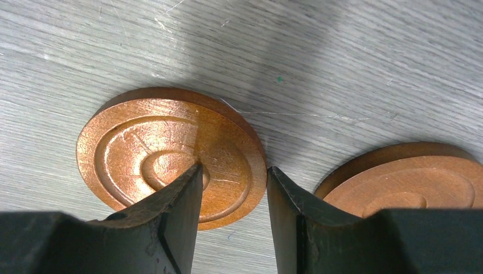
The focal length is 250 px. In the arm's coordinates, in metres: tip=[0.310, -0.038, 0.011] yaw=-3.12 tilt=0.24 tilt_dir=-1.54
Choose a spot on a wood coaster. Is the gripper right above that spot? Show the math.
Wood coaster: at (162, 128)
Where the gripper would land: (233, 169)
Gap right in the image ≈ -0.036 m
Gap up in the image ≈ 0.033 m
Image right, in the arm's axes = (cos(yaw), sin(yaw)) = (cos(-3.12), sin(-3.12)) = (-1.000, -0.022)
Image up, in the arm's axes = (-sin(yaw), cos(yaw)) = (0.022, -1.000)
Move = gap right · image right + gap up · image up = -0.036 · (-1.000, -0.022) + 0.033 · (0.022, -1.000) = (0.037, -0.032) m
Target = tip + move = (0.310, -0.038) + (0.037, -0.032) = (0.347, -0.070) m
Distance to move = √(0.037² + (-0.032)²) = 0.049 m
Lined up (within 0.02 m)? 0.049 ≥ 0.02, so no
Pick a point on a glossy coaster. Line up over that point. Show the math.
Glossy coaster: at (414, 175)
Where the gripper would land: (233, 169)
Gap right in the image ≈ 0.104 m
Gap up in the image ≈ 0.004 m
Image right, in the arm's axes = (cos(yaw), sin(yaw)) = (cos(-3.12), sin(-3.12)) = (-1.000, -0.022)
Image up, in the arm's axes = (-sin(yaw), cos(yaw)) = (0.022, -1.000)
Move = gap right · image right + gap up · image up = 0.104 · (-1.000, -0.022) + 0.004 · (0.022, -1.000) = (-0.104, -0.006) m
Target = tip + move = (0.310, -0.038) + (-0.104, -0.006) = (0.206, -0.044) m
Distance to move = √((-0.104)² + (-0.006)²) = 0.104 m
Already lined up (within 0.02 m)? 0.104 ≥ 0.02, so no
